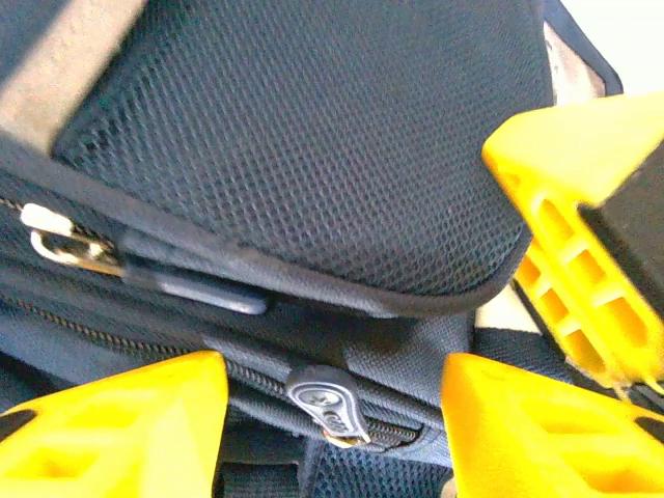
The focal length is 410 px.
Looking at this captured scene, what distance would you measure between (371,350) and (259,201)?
0.143ft

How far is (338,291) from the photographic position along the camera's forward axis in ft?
0.25

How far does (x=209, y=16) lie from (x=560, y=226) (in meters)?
0.08

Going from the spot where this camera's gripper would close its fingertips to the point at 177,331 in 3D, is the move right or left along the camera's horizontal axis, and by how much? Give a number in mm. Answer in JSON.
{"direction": "left", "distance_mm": 35}

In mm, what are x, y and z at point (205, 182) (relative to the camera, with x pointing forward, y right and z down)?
(75, -23, -12)

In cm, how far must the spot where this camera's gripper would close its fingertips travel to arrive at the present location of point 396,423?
2.5

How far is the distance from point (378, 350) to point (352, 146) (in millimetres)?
47

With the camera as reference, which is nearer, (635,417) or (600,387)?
(635,417)

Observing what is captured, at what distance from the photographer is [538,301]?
98mm

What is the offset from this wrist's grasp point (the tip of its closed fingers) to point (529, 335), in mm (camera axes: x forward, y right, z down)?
(15, 54, -5)

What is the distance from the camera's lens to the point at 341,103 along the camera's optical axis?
0.293 ft

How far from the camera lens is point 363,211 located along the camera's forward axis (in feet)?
0.28

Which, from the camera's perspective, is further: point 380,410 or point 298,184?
point 380,410

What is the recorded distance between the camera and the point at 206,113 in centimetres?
7.8

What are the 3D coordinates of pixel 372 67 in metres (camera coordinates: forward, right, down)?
(0.096, 0.010, -0.043)

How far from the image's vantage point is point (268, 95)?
8.3cm

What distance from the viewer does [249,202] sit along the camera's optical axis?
0.250ft

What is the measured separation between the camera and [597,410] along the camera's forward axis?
0.219 feet

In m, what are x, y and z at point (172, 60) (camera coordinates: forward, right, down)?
(0.079, -0.031, -0.037)

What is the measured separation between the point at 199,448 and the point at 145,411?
19 mm

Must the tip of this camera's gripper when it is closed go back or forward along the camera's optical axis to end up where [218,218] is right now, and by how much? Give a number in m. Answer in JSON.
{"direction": "back", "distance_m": 0.022}

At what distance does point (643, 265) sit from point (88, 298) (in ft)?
0.35

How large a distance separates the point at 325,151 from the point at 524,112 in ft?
0.18

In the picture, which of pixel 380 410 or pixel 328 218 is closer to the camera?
pixel 328 218

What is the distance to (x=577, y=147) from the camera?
82mm
